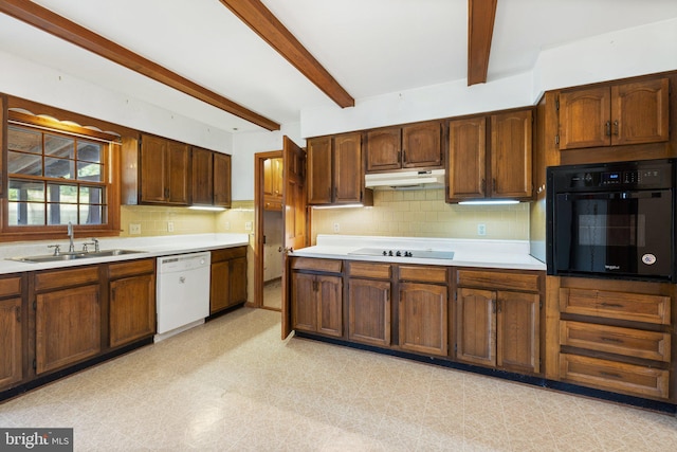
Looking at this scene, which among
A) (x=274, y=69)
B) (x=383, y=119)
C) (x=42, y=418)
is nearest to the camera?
(x=42, y=418)

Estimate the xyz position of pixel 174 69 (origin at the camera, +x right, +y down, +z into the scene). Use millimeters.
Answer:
(-1418, -1350, 2553)

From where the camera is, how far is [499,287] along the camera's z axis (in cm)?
236

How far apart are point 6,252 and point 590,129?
15.3 ft

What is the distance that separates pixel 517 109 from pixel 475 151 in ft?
1.56

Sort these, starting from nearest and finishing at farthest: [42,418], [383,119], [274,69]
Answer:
1. [42,418]
2. [274,69]
3. [383,119]

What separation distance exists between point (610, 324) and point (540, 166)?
1260mm

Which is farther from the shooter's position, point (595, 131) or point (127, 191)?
point (127, 191)

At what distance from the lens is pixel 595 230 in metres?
2.10

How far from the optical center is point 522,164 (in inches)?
101

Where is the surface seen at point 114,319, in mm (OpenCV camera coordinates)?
(-2017, 839, 2670)

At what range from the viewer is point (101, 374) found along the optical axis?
242 cm

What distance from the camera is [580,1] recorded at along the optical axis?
1.78 metres

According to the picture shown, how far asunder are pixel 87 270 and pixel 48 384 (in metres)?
0.87

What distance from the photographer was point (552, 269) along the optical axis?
219cm

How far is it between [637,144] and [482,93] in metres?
1.17

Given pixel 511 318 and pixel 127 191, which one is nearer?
pixel 511 318

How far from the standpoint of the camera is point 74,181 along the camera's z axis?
2.96 m

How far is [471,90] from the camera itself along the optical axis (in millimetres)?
2709

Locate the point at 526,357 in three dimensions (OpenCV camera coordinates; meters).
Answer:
(1.45, 1.01, 2.28)

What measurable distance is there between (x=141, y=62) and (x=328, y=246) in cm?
247

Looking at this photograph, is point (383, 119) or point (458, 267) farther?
point (383, 119)

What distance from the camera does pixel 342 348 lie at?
2951 millimetres
